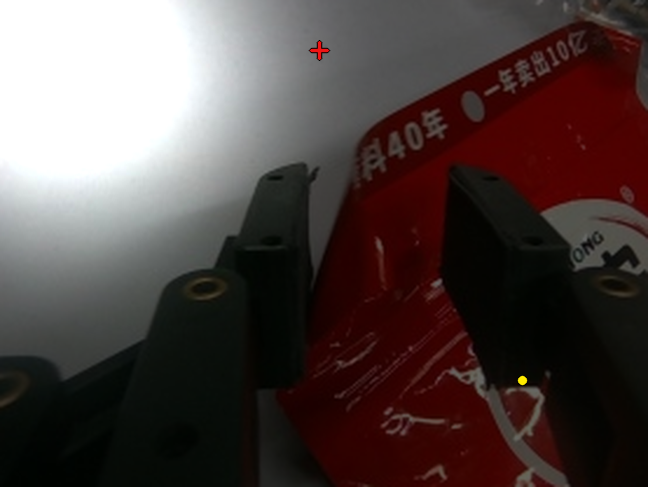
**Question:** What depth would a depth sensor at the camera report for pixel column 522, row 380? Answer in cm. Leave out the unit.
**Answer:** 7.7

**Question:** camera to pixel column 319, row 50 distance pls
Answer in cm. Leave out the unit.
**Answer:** 15.1

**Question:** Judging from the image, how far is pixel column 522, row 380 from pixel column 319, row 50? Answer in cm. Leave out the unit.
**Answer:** 11.3

